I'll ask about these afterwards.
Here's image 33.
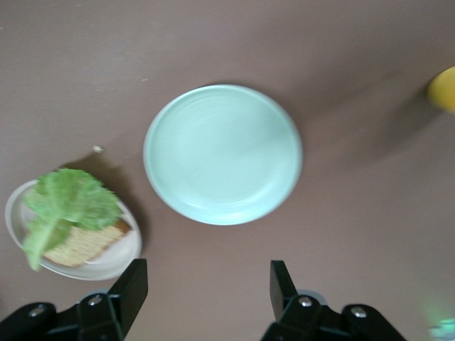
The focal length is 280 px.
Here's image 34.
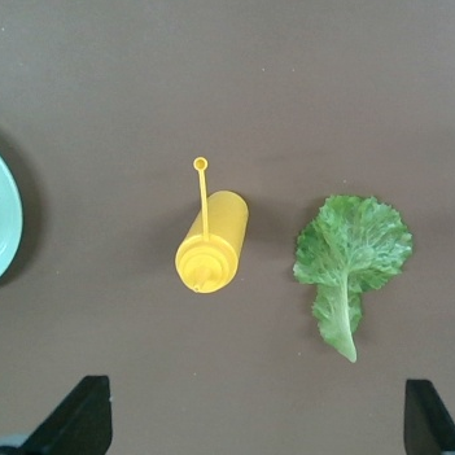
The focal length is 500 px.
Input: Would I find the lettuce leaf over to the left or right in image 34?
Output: Right.
